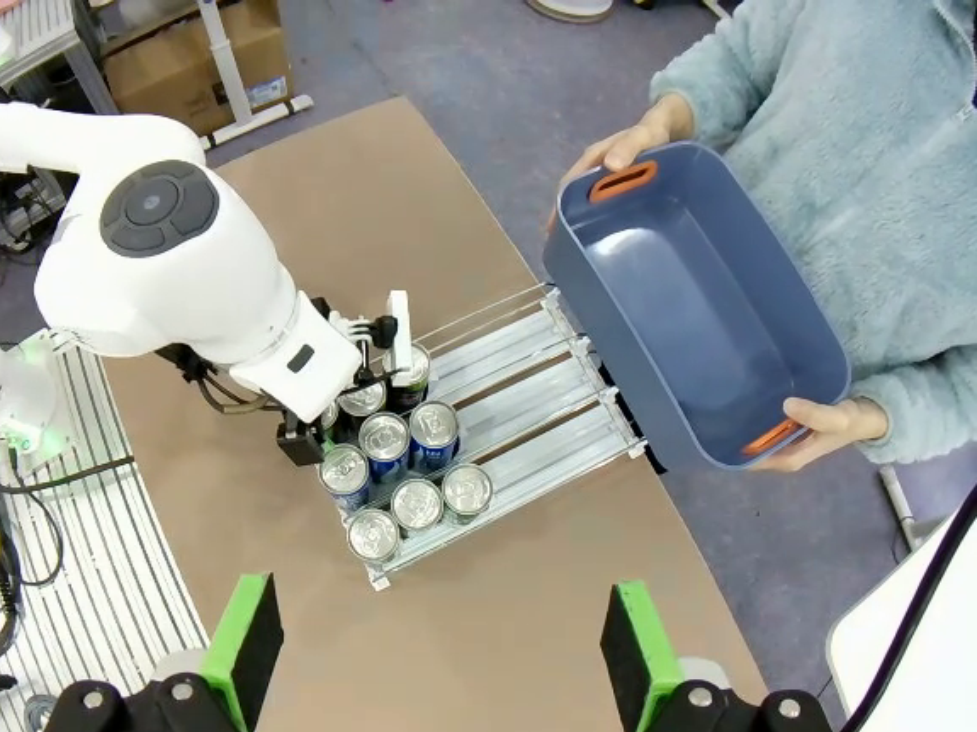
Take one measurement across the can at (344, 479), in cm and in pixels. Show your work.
Actual size: about 4.7 cm
Edges: (329, 490), (368, 463)
Size in the image = sqrt((368 - 329)^2 + (490 - 463)^2) = 47 px
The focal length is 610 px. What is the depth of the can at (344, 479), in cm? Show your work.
Depth = focal length * actual size / size in the image = 610 * 4.7 / 47 = 61.0 cm
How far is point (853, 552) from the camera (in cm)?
165.2
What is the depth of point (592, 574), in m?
0.719
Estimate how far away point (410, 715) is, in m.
0.670
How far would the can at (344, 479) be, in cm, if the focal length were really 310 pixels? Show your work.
Depth = focal length * actual size / size in the image = 310 * 4.7 / 47 = 31.0 cm
